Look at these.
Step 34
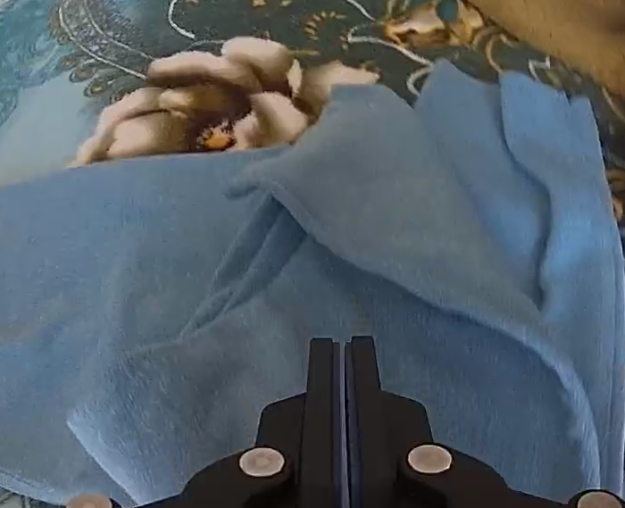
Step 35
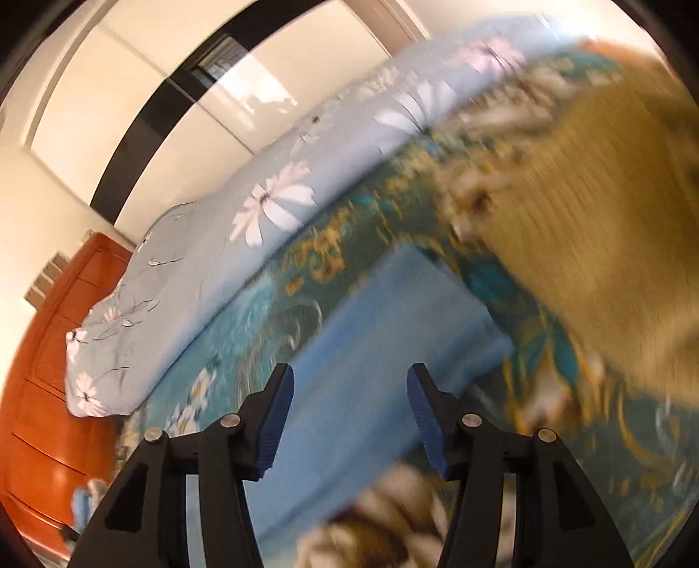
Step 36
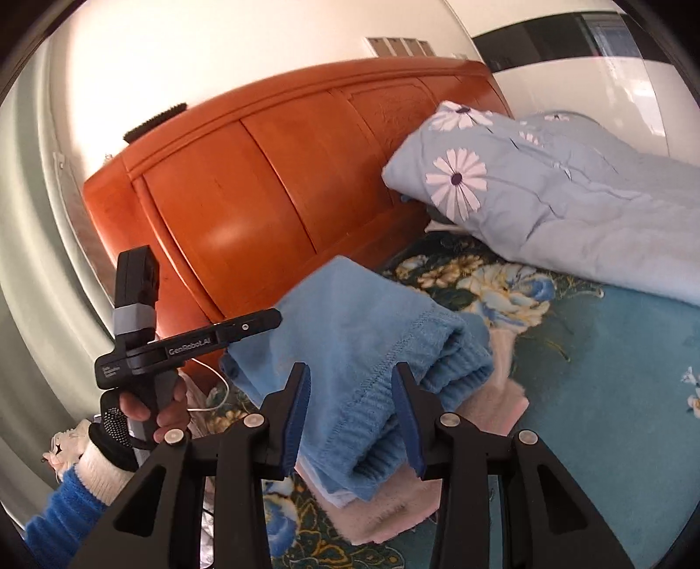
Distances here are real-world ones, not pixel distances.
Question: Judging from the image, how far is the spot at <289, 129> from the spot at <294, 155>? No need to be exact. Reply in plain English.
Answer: Best guess: 7 centimetres.

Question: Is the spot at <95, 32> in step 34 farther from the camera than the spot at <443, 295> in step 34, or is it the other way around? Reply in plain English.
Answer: My answer is the spot at <95, 32> in step 34.

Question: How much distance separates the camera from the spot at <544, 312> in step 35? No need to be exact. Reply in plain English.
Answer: Roughly 13 centimetres from the viewpoint.

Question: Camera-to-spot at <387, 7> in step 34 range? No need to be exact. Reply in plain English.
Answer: Roughly 30 centimetres from the viewpoint.

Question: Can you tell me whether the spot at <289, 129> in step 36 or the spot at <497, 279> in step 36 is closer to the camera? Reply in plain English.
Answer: Closer: the spot at <497, 279> in step 36

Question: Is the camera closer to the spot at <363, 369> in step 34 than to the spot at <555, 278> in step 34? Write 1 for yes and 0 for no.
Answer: 1

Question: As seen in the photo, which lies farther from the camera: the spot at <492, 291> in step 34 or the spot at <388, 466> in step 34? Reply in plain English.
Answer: I'd go with the spot at <492, 291> in step 34.

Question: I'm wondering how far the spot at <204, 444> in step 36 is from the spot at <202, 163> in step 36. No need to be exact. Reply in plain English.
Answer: Close to 58 centimetres.

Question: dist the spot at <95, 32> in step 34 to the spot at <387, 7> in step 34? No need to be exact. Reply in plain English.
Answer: They're about 20 centimetres apart.

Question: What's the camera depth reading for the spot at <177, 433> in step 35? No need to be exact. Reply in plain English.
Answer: Roughly 36 centimetres.

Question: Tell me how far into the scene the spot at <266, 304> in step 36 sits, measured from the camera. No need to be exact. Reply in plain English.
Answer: Roughly 59 centimetres.

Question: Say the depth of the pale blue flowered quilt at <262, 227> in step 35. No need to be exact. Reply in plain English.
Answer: It's roughly 38 centimetres from the lens.

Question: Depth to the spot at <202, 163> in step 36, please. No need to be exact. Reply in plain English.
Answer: I'd say 46 centimetres.

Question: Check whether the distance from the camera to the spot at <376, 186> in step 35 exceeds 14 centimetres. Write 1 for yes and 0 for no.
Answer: 1

